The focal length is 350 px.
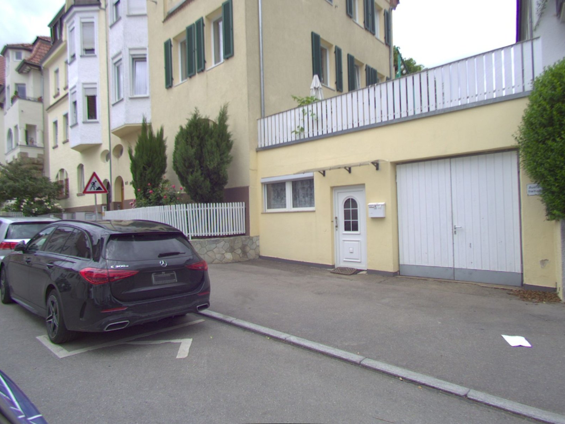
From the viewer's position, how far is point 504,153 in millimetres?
6411

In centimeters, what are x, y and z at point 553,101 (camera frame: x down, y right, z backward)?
(-155, 393, -505)

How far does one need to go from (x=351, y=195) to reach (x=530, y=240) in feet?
12.0

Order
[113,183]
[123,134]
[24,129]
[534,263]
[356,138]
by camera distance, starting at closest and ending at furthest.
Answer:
1. [534,263]
2. [356,138]
3. [123,134]
4. [113,183]
5. [24,129]

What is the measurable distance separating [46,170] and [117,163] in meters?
14.2

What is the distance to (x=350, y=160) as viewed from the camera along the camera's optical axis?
327 inches

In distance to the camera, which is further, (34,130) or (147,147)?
(34,130)

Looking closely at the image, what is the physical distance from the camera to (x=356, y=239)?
8424mm

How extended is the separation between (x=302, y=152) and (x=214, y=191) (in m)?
2.70

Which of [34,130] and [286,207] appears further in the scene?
[34,130]

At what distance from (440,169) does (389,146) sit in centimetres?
116

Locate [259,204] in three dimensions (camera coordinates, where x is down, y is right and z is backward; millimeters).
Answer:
(-221, -687, -10413)

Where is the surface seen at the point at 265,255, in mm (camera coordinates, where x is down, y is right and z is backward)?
(1225, -502, -10276)

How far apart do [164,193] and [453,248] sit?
350 inches

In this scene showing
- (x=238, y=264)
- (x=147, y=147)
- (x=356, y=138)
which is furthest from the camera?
(x=147, y=147)

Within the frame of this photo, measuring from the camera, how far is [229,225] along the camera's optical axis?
9936 mm

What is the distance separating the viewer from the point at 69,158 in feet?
68.2

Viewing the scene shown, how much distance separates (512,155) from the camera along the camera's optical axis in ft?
20.7

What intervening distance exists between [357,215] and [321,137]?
7.05ft

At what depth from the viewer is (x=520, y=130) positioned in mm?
6097

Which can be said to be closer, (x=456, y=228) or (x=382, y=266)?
(x=456, y=228)

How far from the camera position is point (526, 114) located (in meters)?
6.04

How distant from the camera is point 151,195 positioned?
462 inches
